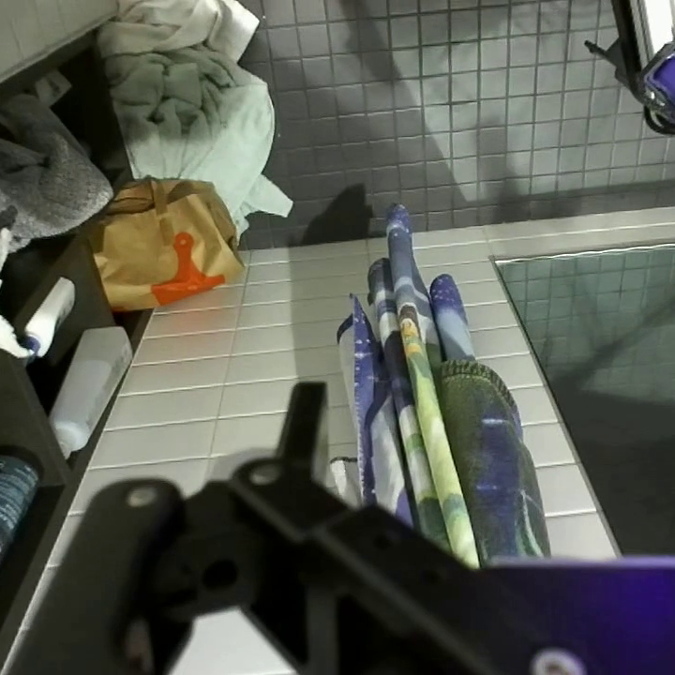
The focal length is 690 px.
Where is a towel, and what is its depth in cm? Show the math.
Position in the image: (192, 104)
Edge pixels: (122, 131), (269, 95)
Span in the image = √((269 − 122)² + (131 − 95)²) = 151 px
Physical span ≈ 25.5 cm
Distance from the camera = focal length × physical span ÷ span in the image = 690 × 25.5 ÷ 151 = 116.5 cm
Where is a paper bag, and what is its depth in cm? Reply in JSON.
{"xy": [163, 240], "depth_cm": 105.5}
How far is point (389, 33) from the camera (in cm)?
119.2
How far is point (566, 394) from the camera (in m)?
1.72
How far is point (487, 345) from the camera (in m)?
1.06
